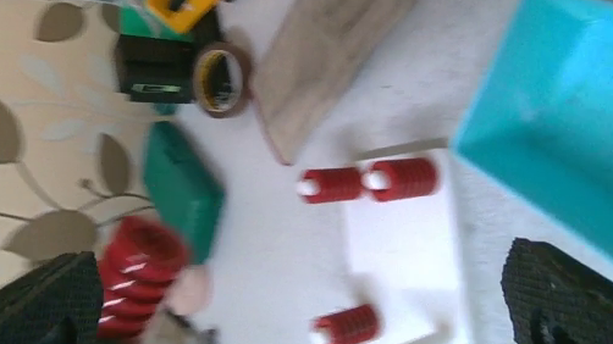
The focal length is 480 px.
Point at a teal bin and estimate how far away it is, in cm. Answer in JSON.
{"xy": [573, 121], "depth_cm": 29.3}
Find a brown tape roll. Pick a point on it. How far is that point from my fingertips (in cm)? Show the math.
Where the fingertips would meet: at (292, 270), depth ≈ 9.6 cm
Brown tape roll: at (220, 105), depth ≈ 62.8 cm
Ahead = object depth − fingertip depth = 62.8 − 9.6 = 53.2 cm
Right of the fingertips ≈ -9.0 cm
Down from the fingertips ≈ -3.4 cm
Straight-line distance = √(ahead² + right² + down²) = √(53.2² + (-9.0)² + (-3.4)²) = 54.1 cm
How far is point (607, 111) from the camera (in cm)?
27.7
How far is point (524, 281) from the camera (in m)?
0.09
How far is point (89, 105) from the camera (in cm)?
81.4
